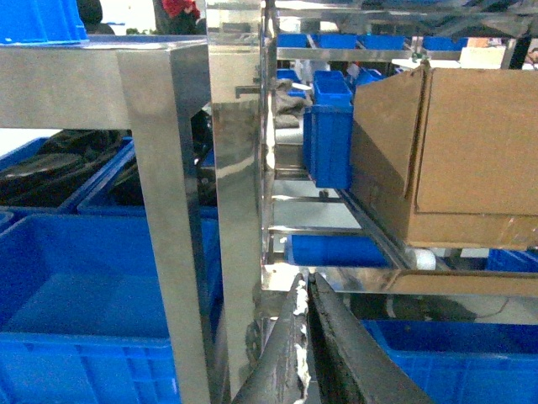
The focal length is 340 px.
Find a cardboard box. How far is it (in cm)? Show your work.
Position in the image: (445, 139)
Edge pixels: (443, 247), (447, 69)
Span in pixels = √((447 − 443)² + (247 − 69)²) = 178 px
True span ≈ 19.1 cm
Depth = focal length × true span ÷ span in pixels = 340 × 19.1 ÷ 178 = 36.5 cm
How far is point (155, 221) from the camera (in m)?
0.294
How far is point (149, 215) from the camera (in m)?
0.291
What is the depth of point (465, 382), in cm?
59.9
